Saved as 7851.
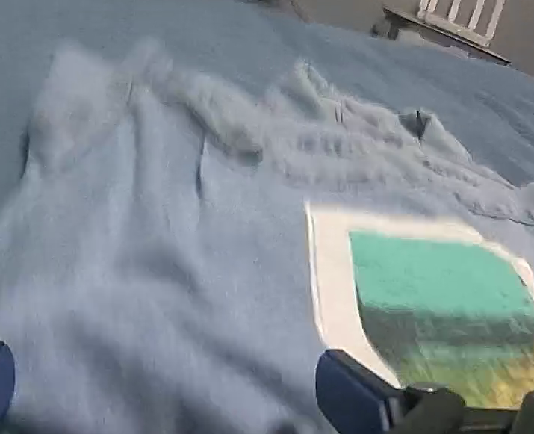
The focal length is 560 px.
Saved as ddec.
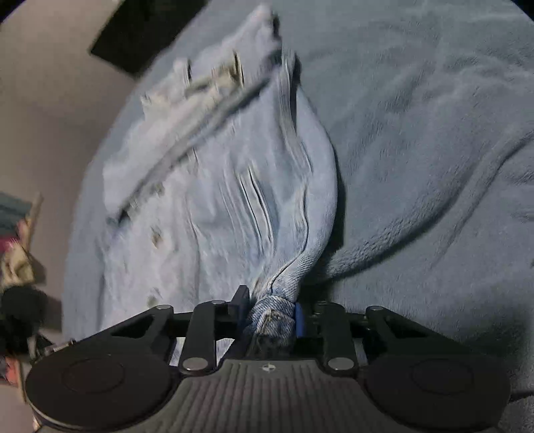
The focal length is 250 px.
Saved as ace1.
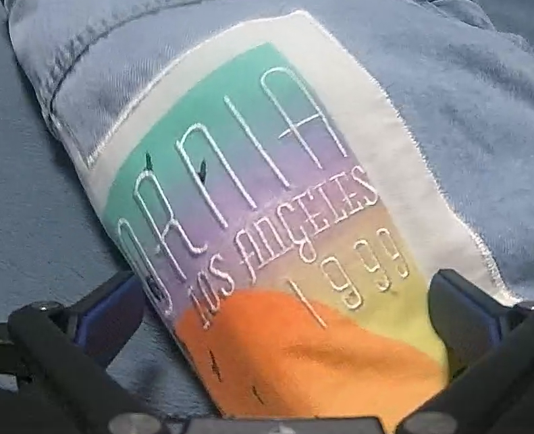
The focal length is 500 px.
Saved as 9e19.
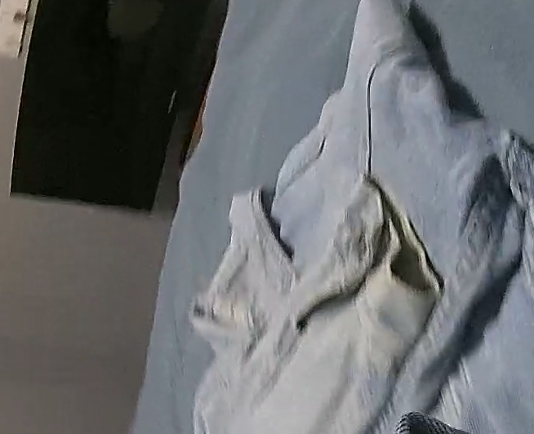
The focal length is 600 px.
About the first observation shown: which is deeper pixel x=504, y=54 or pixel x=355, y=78 Pixel x=504, y=54 is the farther one.
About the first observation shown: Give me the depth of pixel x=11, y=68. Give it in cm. The depth is 35.7 cm.
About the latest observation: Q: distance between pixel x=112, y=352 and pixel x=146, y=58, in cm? Best guess: 119.2 cm.
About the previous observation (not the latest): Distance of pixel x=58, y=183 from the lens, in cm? Its depth is about 22.1 cm.
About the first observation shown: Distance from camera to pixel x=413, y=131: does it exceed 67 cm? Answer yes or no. no
